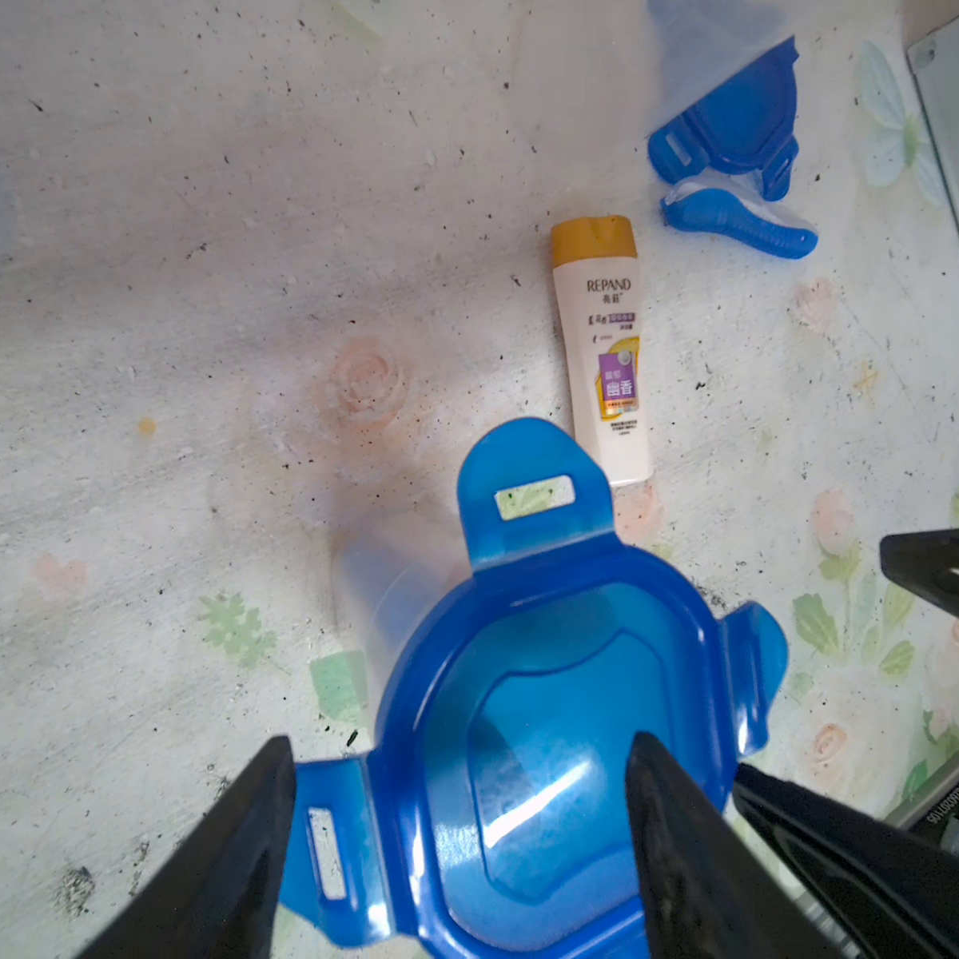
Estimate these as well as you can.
What does the white bottle measure across, in millimeters? Just the number.
=> 34
Can you tell me which is farther away, the lid at pixel [732, 134] or the white bottle?
=> lid
